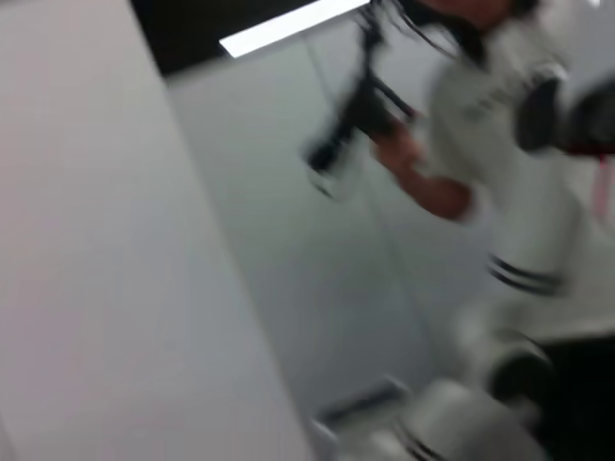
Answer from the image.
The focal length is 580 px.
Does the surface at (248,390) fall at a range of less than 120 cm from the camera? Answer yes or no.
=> yes
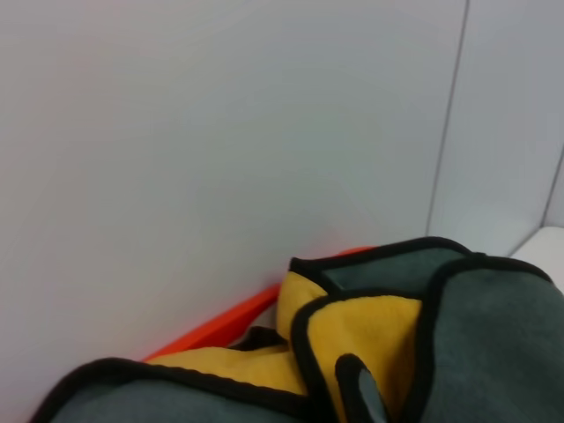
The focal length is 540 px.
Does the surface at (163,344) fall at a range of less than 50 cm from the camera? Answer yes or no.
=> yes
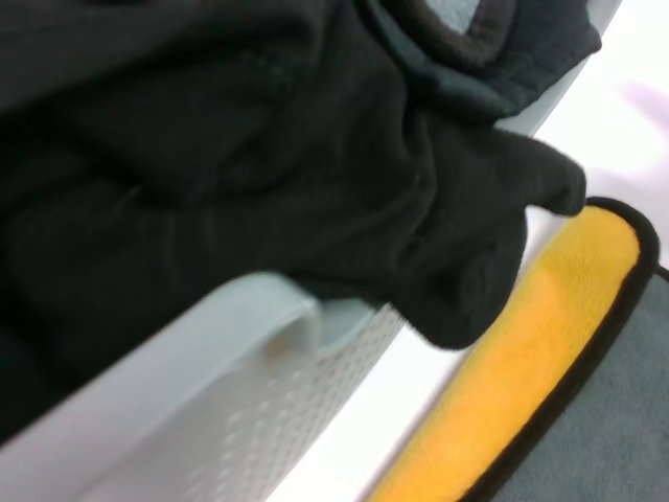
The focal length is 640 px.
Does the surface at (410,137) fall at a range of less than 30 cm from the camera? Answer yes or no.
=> yes
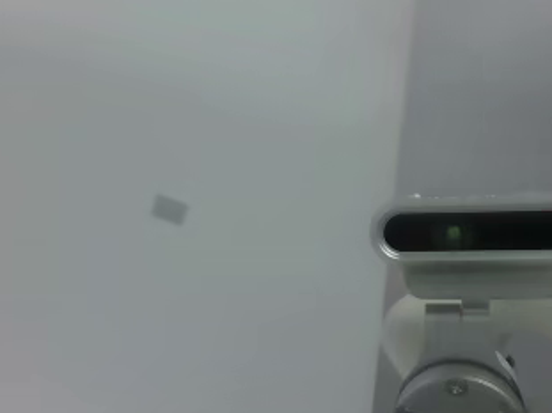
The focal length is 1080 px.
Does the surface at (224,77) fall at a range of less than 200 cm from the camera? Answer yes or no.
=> yes
